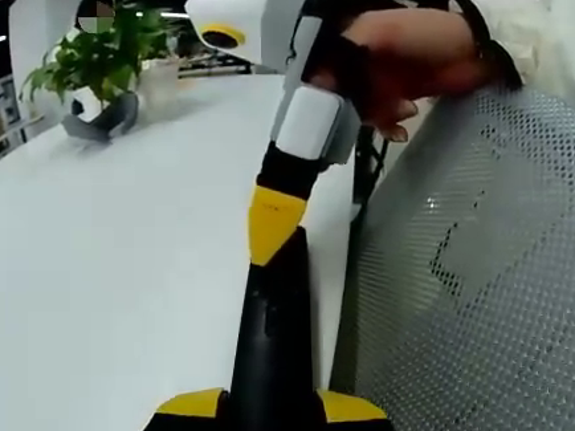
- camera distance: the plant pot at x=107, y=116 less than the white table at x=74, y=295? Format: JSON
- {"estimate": false}
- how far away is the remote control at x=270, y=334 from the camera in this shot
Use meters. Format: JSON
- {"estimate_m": 0.115}
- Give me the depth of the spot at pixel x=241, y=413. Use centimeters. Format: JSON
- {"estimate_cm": 8.7}
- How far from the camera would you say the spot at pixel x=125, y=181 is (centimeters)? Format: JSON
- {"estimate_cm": 29.9}
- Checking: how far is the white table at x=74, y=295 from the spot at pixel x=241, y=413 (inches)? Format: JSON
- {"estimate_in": 6.0}
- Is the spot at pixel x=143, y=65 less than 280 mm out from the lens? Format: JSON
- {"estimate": false}
